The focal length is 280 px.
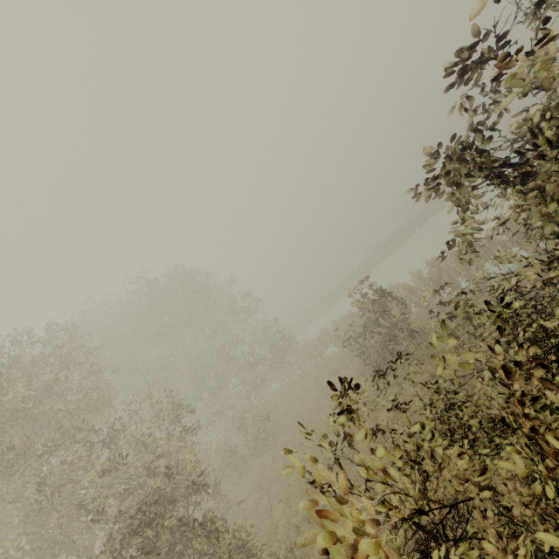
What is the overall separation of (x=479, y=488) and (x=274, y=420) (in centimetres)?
2000

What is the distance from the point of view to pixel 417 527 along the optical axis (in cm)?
151

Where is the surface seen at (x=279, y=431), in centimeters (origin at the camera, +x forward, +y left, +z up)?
(1753, 3, -956)

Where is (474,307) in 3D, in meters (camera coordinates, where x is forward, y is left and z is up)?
(3.54, -2.47, -0.36)

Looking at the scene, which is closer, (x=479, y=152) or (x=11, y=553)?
(x=479, y=152)

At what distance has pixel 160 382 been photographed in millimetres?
16203

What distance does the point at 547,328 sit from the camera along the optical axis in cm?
444

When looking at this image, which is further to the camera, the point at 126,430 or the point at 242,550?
the point at 126,430

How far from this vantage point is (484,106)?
483 centimetres

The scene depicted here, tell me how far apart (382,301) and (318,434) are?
25.9 feet

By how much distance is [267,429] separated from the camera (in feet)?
62.4

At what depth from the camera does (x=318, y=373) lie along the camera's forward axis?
20859mm

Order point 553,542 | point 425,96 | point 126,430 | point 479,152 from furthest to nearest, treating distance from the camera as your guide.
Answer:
point 425,96, point 126,430, point 479,152, point 553,542

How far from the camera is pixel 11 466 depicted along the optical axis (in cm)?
605

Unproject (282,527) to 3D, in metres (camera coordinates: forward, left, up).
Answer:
(10.04, -0.11, -8.93)

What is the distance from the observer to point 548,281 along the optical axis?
443 centimetres

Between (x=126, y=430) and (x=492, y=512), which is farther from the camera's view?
(x=126, y=430)

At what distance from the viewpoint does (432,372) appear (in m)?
11.4

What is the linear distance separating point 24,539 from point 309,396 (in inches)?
588

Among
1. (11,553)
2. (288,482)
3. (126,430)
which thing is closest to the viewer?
(11,553)

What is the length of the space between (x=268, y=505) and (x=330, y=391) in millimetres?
6719

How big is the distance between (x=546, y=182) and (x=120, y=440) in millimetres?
11585

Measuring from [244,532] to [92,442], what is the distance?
500 cm
